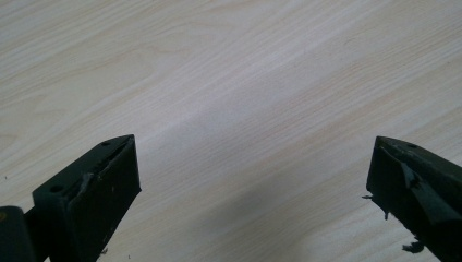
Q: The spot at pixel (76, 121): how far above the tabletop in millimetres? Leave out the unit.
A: 0
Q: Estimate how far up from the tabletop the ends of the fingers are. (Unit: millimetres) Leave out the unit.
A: 44
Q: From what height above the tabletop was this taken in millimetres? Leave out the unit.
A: 156
